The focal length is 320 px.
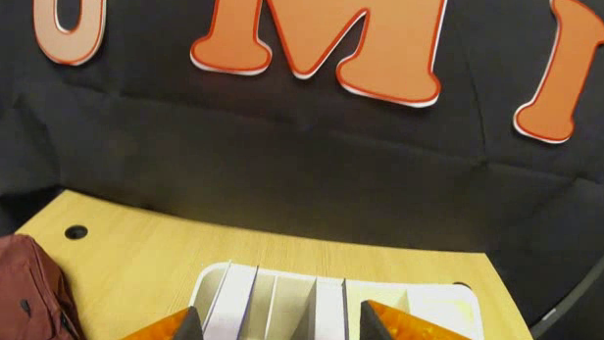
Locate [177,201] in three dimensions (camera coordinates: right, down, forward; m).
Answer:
(-0.256, 0.075, 0.612)

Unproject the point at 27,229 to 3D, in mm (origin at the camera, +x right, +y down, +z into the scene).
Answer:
(-606, 155, 490)

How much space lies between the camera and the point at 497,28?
367 mm

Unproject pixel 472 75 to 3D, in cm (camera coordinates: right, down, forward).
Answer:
(26.7, -16.2, 41.6)

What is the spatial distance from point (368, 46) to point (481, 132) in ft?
0.832

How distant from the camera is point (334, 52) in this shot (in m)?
0.411

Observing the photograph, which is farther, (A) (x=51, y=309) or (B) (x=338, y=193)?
(B) (x=338, y=193)

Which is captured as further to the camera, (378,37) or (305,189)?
(305,189)

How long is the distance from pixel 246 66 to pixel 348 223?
39.0 centimetres

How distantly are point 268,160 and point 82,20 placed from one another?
0.436 m

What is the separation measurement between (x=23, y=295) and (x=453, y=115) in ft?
2.338

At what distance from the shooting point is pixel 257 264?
0.591 meters

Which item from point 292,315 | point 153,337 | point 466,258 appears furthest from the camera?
point 466,258

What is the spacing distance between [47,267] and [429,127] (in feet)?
2.106

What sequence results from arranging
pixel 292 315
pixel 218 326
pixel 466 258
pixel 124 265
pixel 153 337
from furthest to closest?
pixel 466 258 > pixel 124 265 > pixel 292 315 > pixel 218 326 > pixel 153 337

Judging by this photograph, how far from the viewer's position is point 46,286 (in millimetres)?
293

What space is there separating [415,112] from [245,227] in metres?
0.443

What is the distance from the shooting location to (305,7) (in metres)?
0.378

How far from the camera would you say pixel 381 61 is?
41.3 cm

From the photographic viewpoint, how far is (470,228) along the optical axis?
60.5 cm

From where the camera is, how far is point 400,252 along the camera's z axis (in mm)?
697

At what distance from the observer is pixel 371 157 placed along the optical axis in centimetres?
51.6
